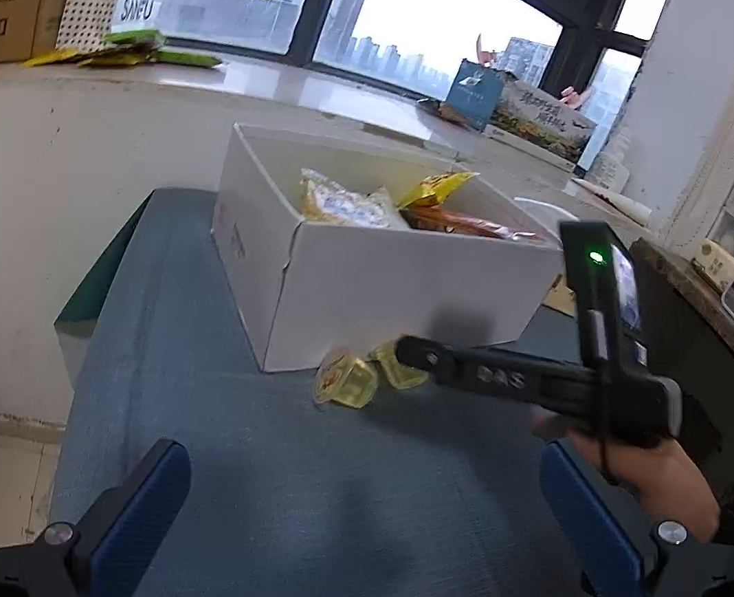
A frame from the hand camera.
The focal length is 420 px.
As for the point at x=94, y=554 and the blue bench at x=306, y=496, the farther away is the blue bench at x=306, y=496.
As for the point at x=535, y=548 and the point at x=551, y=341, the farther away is the point at x=551, y=341.
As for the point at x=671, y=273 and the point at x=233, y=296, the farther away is the point at x=671, y=273.
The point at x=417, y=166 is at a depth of 19 inches.
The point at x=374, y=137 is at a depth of 20 inches.
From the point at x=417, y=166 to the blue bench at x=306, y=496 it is 15 inches.
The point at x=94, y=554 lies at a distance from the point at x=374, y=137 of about 21 inches.
